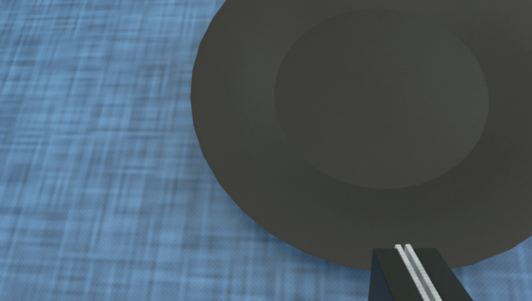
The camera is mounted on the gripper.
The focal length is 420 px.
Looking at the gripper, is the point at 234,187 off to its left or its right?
left
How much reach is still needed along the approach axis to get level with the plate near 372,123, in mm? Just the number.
134
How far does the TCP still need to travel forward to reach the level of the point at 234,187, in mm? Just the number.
99
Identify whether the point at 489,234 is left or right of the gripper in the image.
right
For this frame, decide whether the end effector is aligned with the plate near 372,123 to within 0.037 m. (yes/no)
Yes.
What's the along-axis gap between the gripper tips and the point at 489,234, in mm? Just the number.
74
